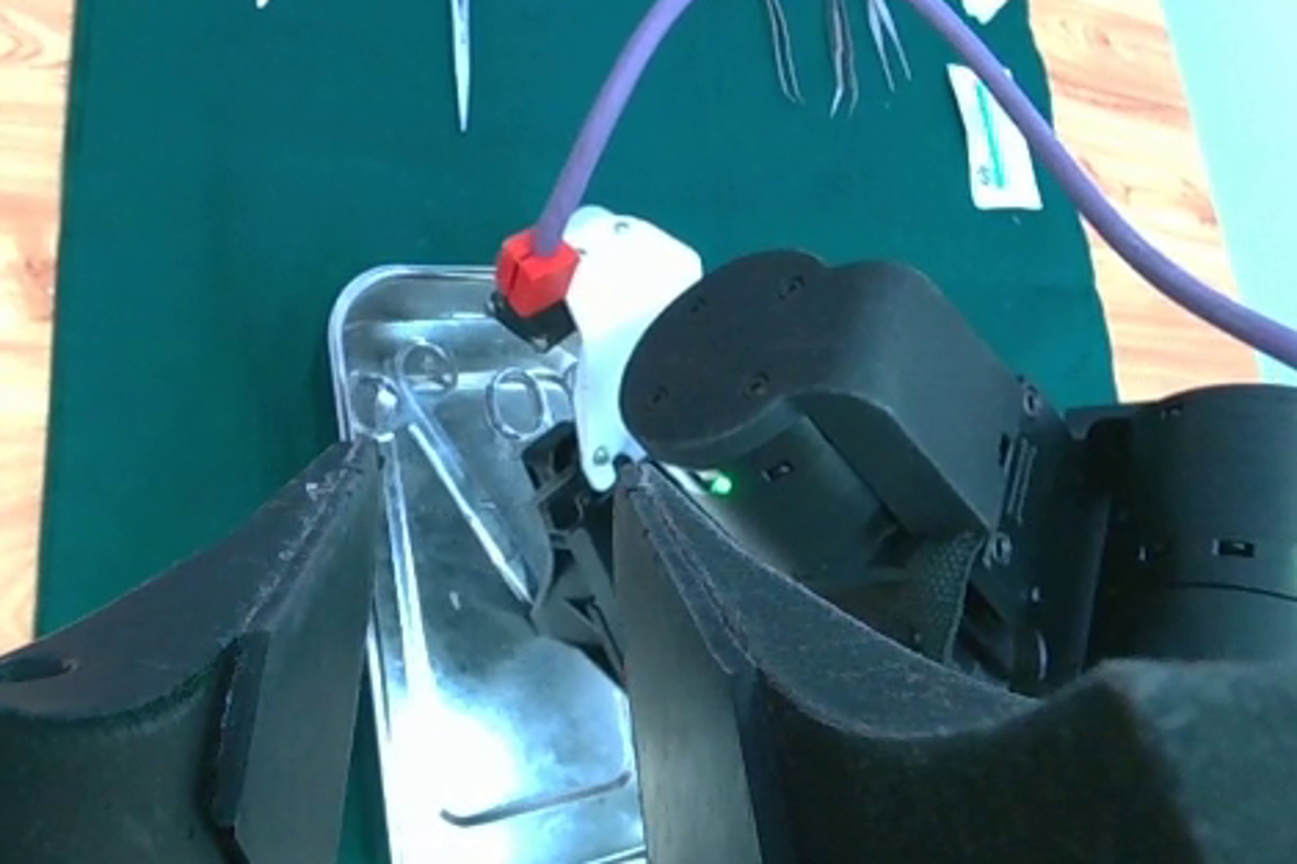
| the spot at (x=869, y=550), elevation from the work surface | 0.221 m. |
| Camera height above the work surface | 0.398 m. |
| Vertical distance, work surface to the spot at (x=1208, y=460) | 0.270 m. |
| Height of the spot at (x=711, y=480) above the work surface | 0.214 m. |
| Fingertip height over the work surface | 0.266 m. |
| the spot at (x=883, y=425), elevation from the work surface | 0.251 m. |
